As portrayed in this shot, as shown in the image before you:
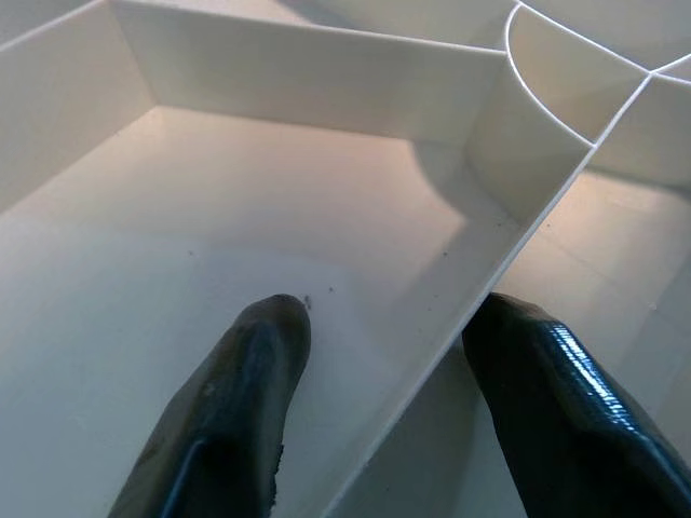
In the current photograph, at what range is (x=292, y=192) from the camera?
13.5 centimetres

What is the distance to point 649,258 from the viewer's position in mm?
124

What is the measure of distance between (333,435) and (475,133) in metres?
0.097

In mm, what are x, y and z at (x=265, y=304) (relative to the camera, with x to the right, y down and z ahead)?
(-17, 9, 86)

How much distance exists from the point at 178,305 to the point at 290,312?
43mm

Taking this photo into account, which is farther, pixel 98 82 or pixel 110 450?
pixel 98 82

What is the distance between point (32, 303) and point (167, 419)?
0.249ft

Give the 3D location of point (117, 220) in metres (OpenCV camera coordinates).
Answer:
(-0.068, -0.011, 0.129)

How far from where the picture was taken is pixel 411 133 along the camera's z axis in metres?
0.143

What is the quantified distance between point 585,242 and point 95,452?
13.3cm

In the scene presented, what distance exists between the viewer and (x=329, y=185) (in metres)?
0.136

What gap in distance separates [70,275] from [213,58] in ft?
0.254

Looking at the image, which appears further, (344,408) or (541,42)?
(541,42)

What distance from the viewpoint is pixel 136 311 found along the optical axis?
4.46 inches

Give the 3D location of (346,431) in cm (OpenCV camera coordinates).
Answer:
(-0.1, 3.7, 9.3)

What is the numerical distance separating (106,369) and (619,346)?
0.125m

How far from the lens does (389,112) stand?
5.47 inches

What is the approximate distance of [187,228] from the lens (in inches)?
5.02

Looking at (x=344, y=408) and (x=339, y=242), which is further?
(x=339, y=242)

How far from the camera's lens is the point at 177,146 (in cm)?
14.6

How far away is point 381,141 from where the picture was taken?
5.72 inches
